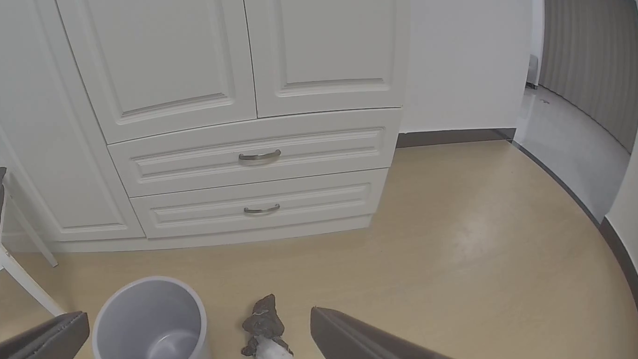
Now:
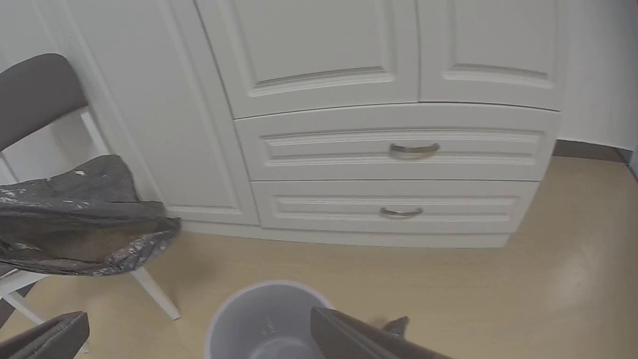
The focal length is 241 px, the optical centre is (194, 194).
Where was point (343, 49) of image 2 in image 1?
[189, 82]
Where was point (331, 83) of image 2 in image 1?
[182, 109]
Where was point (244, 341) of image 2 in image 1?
[138, 338]
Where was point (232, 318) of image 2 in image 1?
[117, 316]
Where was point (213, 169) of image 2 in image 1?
[96, 189]
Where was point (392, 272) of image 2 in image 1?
[266, 261]
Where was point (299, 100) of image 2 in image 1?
[158, 126]
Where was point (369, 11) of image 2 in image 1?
[209, 49]
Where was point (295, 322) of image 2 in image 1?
[178, 314]
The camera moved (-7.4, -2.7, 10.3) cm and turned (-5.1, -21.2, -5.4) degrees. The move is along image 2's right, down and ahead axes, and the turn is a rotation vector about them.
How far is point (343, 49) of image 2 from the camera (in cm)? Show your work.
Match in image 1: (189, 82)
Lens distortion: too large to triangulate
Depth by eye ≈ 35.8 cm
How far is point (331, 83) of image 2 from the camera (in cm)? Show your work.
Match in image 1: (182, 109)
Lens distortion: too large to triangulate
Depth by eye ≈ 40.7 cm
